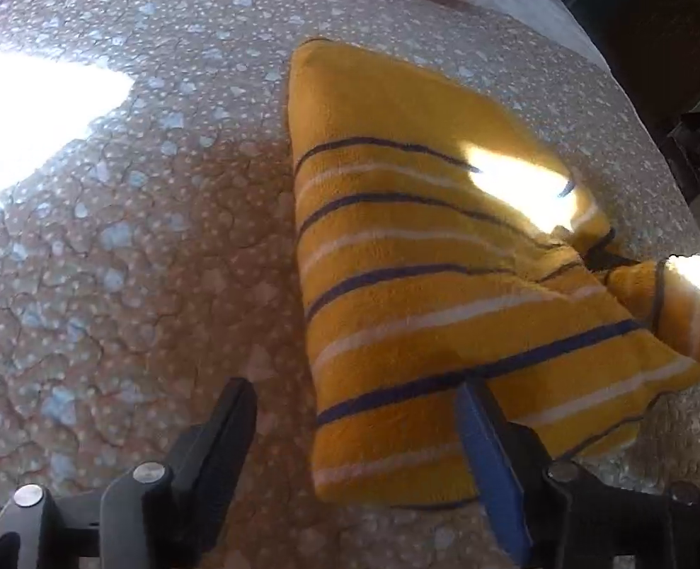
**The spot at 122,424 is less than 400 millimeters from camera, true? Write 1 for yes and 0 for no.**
1

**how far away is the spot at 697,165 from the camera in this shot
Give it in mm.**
1624

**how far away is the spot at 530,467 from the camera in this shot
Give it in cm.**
7.8

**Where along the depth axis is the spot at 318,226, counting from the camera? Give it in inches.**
6.5

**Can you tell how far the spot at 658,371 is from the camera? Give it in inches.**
6.2

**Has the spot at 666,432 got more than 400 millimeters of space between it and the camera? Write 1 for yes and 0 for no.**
0

